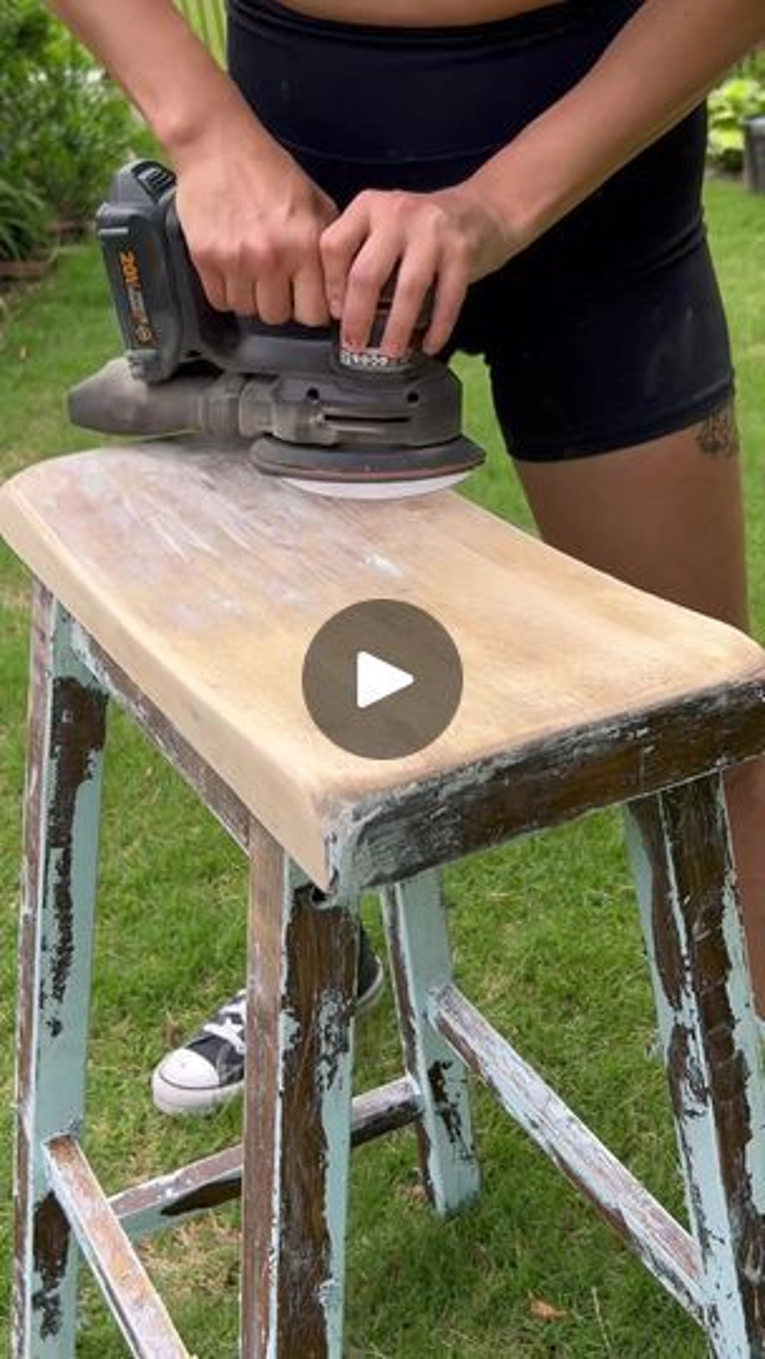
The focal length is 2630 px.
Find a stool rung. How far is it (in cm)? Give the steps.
Position in the image: (572, 1148)
Edges: (434, 992), (703, 1317)
Span in the image = √((703 - 434)² + (1317 - 992)²) = 422 px
Actual span ≈ 27.9 cm
Depth = focal length × actual span / span in the image = 2630 × 27.9 / 422 = 173.9 cm
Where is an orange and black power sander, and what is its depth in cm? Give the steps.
Position in the image: (260, 373)
Edges: (109, 278), (456, 479)
Span in the image = √((456 - 109)² + (479 - 278)²) = 401 px
Actual span ≈ 24.6 cm
Depth = focal length × actual span / span in the image = 2630 × 24.6 / 401 = 161.3 cm
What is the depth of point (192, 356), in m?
1.644
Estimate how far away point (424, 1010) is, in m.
1.923
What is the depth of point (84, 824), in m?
1.684
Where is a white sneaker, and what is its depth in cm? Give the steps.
Position in the image: (225, 1050)
Edges: (154, 1098), (378, 960)
Span in the image = √((378 - 154)² + (1098 - 960)²) = 263 px
Actual span ≈ 21.4 cm
Depth = focal length × actual span / span in the image = 2630 × 21.4 / 263 = 214.0 cm
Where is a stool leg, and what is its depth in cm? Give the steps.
Position in the image: (51, 972)
Edges: (36, 1357), (59, 610)
Span in the image = √((59 - 36)² + (1357 - 610)²) = 747 px
Actual span ≈ 48.4 cm
Depth = focal length × actual span / span in the image = 2630 × 48.4 / 747 = 170.4 cm
